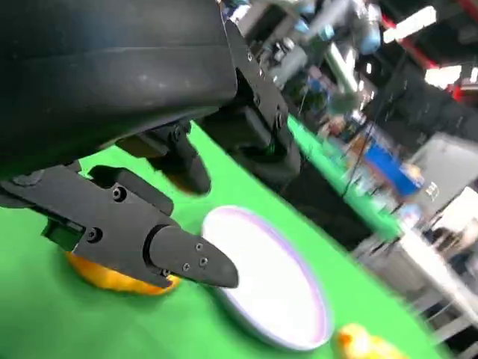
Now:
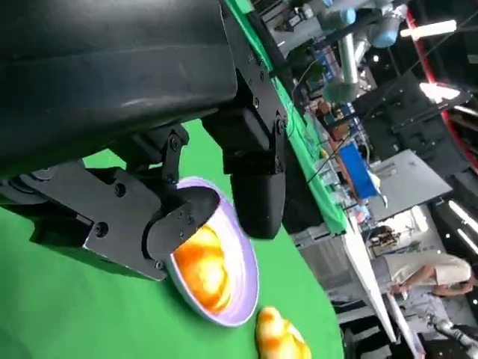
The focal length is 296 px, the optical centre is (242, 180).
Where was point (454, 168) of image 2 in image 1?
out of view
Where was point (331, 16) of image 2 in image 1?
[312, 40]
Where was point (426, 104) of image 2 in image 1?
[436, 89]
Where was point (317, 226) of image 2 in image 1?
[368, 238]
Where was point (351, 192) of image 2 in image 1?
[391, 193]
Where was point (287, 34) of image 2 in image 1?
[276, 70]
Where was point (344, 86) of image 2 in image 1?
[346, 100]
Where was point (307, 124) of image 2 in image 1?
[323, 142]
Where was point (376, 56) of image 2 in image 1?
[368, 65]
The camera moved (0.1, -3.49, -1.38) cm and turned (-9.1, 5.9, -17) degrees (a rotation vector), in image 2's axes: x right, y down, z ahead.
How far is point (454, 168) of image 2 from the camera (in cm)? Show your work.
Match in image 1: out of view, so can't triangulate
Depth by eye ≈ 236.5 cm
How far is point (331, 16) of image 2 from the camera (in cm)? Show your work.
Match in image 1: (312, 40)
Lens distortion: small
With the camera's turn undone = (312, 40) rotated by (9.1, -5.9, 17) degrees = (332, 8)
Shift in y = 8 - 16 = -8 px, too small to triangulate
Depth by eye ≈ 149.9 cm
